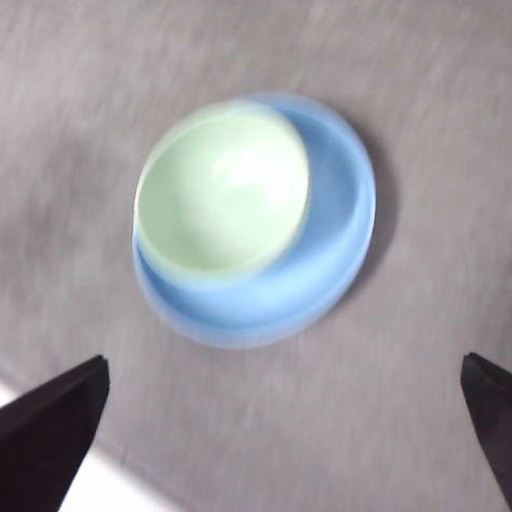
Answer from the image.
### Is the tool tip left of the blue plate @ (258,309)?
Nope.

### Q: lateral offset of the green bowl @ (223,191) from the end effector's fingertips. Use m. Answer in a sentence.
The TCP must translate sideways to align with the green bowl @ (223,191), by 0.049 metres left.

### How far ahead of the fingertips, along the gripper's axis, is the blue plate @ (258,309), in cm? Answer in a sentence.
The remaining forward travel before the fingers are even with the blue plate @ (258,309) is 21.1 centimetres.

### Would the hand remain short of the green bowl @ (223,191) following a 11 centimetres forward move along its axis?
Yep.

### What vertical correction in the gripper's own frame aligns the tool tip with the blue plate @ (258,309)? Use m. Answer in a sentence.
The TCP, moving up or down in the end effector's frame to center on the blue plate @ (258,309), needs to go 0.094 metres down.

